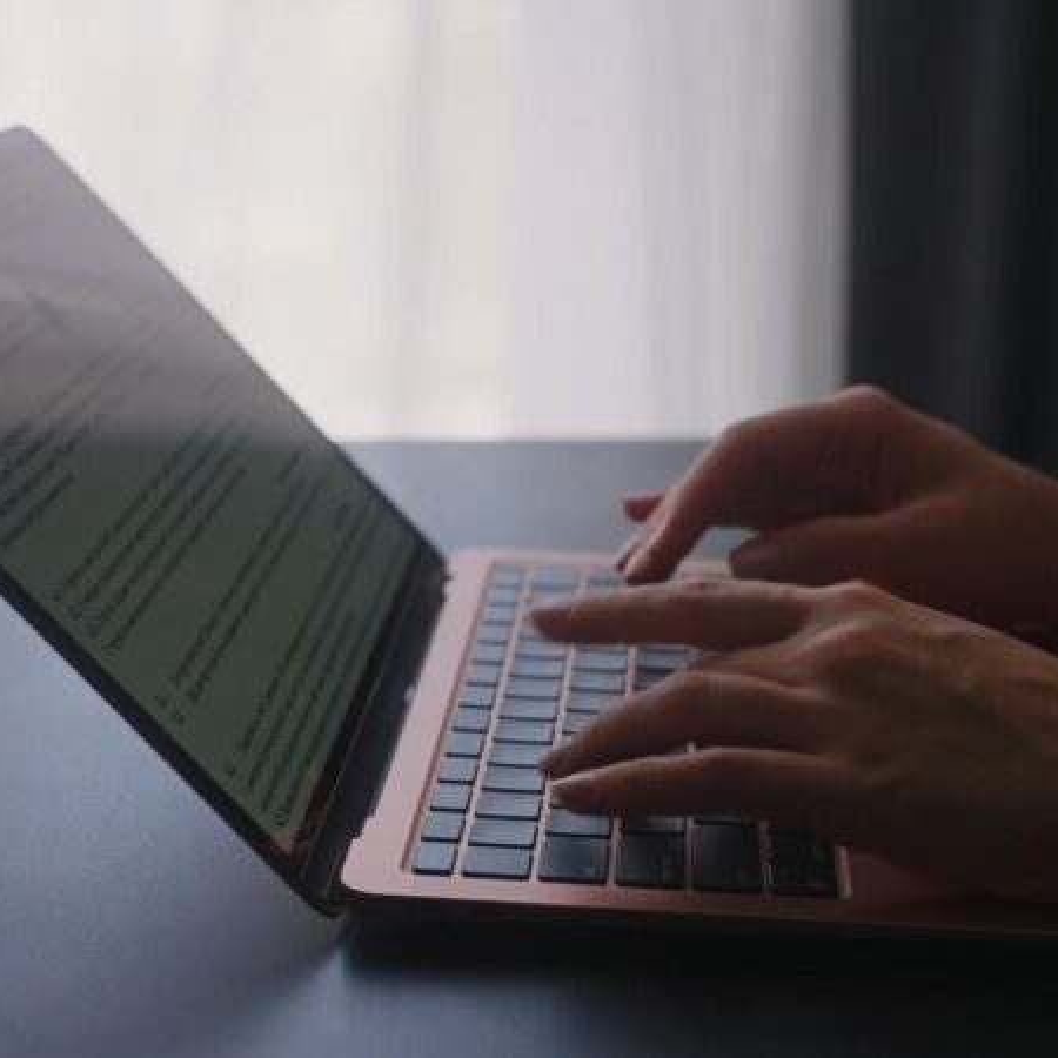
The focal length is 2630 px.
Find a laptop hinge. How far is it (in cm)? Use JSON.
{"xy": [375, 737], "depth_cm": 67.1}
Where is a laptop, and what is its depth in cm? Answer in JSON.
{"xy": [266, 577], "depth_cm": 68.3}
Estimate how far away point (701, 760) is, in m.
0.596
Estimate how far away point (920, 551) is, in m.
0.760
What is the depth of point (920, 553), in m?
0.760
